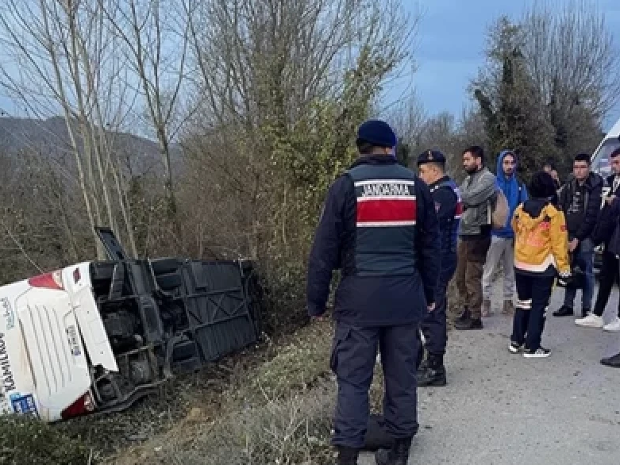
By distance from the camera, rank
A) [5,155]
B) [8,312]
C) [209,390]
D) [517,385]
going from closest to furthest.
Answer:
[517,385] → [8,312] → [209,390] → [5,155]

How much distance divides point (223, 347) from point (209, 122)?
18.3 ft

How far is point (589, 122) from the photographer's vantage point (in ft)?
85.9

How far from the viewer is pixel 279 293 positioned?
9080 mm

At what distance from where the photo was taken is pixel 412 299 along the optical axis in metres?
3.51

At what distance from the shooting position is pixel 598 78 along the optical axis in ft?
88.6

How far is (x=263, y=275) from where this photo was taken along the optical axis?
9147 millimetres

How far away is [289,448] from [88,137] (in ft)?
25.4

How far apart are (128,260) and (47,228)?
18.7ft

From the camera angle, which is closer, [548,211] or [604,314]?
[548,211]

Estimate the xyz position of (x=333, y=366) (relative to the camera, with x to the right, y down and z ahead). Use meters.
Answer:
(0.12, 0.70, 3.56)

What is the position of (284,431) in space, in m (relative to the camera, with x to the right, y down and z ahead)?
(-0.14, 1.15, 3.97)

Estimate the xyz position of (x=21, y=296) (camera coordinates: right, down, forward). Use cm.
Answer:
(-249, 56, 622)

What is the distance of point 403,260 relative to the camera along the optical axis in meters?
3.50

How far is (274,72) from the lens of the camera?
1145 centimetres

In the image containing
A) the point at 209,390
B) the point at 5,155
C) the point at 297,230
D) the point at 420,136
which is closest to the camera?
the point at 209,390

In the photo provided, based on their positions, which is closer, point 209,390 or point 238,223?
point 209,390

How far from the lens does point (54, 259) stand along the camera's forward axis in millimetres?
11477

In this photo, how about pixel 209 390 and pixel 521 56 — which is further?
pixel 521 56

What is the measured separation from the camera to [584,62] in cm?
2666

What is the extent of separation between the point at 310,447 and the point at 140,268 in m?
3.39

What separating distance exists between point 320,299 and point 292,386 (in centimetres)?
215

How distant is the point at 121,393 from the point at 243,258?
3899 millimetres
